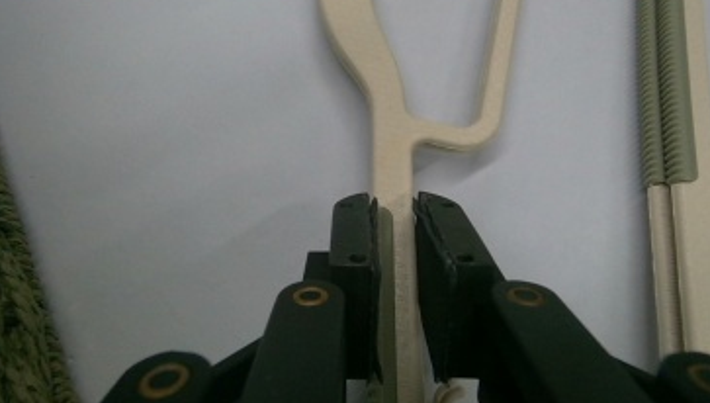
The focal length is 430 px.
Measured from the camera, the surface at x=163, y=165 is 12.8 cm away.
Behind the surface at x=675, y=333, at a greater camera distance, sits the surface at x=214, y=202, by 3.2 cm.
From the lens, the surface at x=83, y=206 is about 12.4 cm away.
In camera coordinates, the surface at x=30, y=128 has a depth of 13.4 cm.
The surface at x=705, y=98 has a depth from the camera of 13.0 cm.
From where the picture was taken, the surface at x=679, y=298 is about 9.3 cm away.
